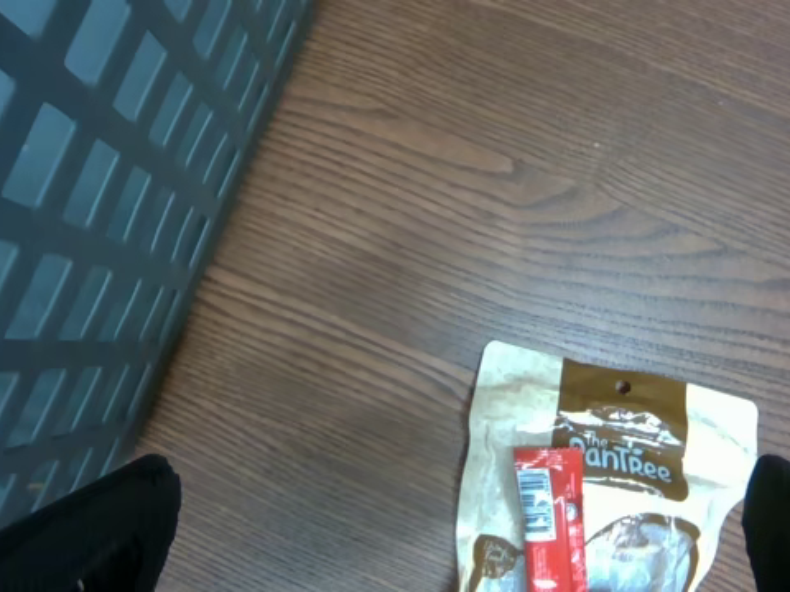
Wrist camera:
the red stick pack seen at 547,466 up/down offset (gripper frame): down 117 millimeters
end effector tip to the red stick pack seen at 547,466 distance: 179 millimeters
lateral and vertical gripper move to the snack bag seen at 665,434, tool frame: right 111 millimeters, down 114 millimeters
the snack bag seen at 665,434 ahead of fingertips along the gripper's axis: 147 millimeters
